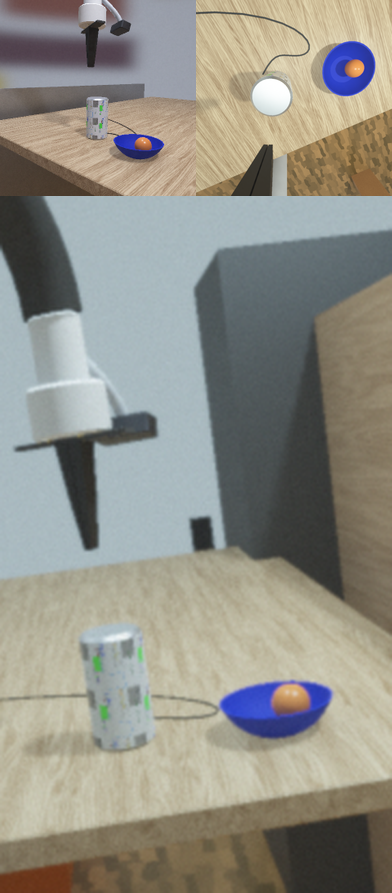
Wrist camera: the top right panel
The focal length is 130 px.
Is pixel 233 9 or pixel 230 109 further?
pixel 230 109

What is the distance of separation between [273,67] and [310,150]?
4.254 feet

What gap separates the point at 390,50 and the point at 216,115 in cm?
45.8

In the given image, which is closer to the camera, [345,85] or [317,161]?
[345,85]

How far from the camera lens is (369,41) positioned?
0.298m

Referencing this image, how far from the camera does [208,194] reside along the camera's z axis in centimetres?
149.0

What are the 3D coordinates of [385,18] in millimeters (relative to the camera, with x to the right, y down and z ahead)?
(206, -178, 286)

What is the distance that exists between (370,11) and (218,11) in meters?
0.325

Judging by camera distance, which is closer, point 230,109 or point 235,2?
point 235,2

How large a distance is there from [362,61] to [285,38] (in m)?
0.184

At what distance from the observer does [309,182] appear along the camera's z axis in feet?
4.996

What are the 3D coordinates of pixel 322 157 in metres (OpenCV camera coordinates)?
(0.324, 0.670, 1.434)

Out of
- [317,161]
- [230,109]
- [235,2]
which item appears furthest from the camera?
[317,161]

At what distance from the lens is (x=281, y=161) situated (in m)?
0.619

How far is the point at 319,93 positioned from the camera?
1.067ft

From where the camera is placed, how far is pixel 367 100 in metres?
0.338

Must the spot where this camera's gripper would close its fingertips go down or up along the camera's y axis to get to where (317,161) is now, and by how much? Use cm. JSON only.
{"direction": "down", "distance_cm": 66.9}

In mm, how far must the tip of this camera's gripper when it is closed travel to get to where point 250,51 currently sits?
245

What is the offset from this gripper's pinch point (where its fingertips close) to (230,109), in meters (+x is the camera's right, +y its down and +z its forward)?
(-0.137, -0.021, 0.207)

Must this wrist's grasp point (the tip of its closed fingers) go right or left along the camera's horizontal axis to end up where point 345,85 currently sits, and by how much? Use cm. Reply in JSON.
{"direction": "right", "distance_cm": 15.1}

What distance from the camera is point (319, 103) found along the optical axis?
0.333 m

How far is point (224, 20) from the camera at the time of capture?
27.1 cm

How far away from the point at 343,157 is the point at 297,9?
1.568 meters

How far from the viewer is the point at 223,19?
0.886 ft

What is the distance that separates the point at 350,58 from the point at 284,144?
281 mm

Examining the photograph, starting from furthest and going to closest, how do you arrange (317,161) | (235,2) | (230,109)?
(317,161) > (230,109) > (235,2)

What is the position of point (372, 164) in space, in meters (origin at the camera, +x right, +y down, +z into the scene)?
(0.917, 0.777, 1.497)
